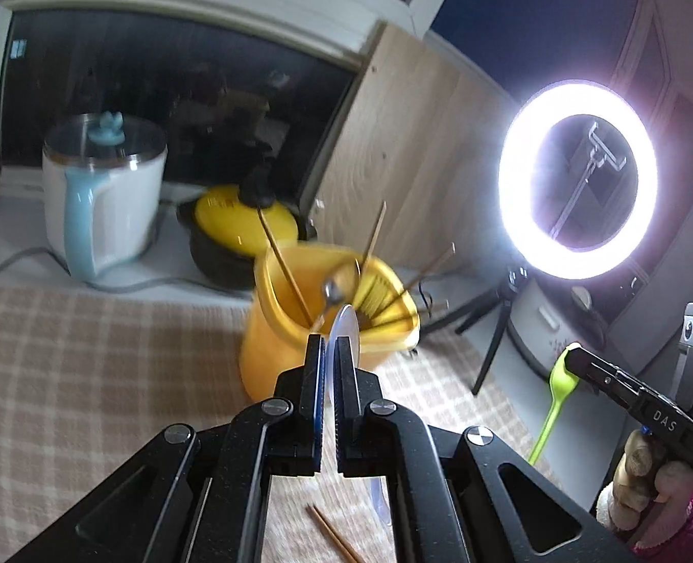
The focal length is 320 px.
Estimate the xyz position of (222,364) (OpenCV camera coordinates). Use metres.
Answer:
(-0.134, 0.092, 0.316)

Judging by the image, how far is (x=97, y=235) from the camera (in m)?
0.267

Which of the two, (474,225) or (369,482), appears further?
(474,225)

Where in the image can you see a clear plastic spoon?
(344,323)

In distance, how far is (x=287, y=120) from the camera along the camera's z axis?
49.2cm

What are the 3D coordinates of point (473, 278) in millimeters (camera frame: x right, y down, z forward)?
(360, -5, 845)

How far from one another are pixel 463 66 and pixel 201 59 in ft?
1.644

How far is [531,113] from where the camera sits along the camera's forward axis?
11.12 inches

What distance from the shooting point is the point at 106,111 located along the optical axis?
340mm

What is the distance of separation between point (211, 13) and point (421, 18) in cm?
33.1

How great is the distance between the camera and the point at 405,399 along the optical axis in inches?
15.70

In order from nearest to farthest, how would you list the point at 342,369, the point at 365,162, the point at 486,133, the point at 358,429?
the point at 358,429
the point at 342,369
the point at 365,162
the point at 486,133

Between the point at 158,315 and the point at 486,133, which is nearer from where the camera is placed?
the point at 158,315

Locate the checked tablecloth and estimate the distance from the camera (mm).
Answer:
[70,377], 205 mm

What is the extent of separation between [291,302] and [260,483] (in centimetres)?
25.8

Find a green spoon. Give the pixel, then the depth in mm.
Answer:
[555,392], 192 mm

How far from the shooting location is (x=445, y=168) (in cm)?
56.1

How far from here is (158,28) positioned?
11.24 inches

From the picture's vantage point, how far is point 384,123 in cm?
45.5

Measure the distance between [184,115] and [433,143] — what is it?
43.6cm
